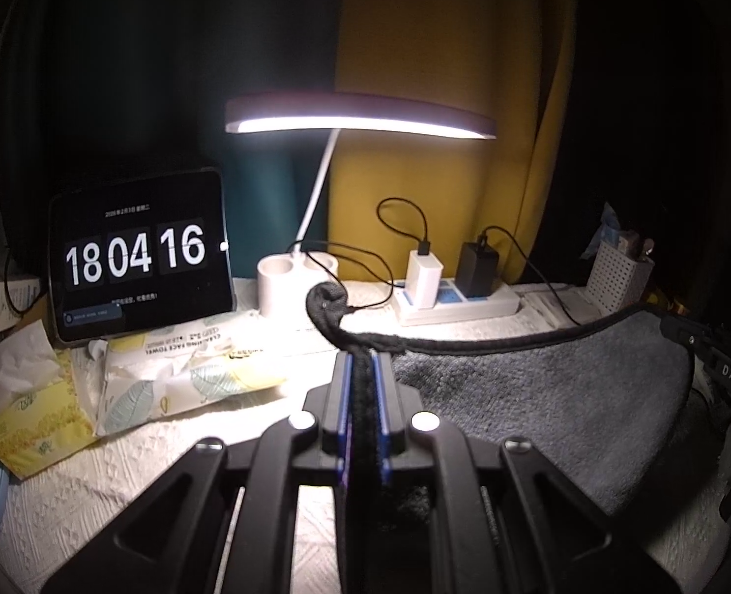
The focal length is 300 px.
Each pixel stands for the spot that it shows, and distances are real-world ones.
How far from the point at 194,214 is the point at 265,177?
9.6 centimetres

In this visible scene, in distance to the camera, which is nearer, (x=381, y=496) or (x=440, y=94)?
(x=381, y=496)

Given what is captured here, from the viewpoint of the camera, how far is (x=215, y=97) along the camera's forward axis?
10.11 inches

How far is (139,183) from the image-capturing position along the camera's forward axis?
26.7 cm

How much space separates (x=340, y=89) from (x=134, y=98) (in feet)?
0.87

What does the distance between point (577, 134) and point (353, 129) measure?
1.214 ft

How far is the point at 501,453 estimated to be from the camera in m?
0.07

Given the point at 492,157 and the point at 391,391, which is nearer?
the point at 391,391

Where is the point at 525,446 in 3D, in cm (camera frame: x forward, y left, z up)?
(6.5, -4.3, -4.0)

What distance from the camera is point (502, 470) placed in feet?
0.21

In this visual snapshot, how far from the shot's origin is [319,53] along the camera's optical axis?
255 mm

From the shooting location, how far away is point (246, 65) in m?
0.23

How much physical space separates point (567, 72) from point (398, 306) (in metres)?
0.39

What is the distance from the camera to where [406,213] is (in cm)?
38.5

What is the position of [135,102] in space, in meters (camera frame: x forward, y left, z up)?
(0.234, 0.288, 0.242)

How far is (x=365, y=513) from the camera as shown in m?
0.09

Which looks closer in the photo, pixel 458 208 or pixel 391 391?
pixel 391 391
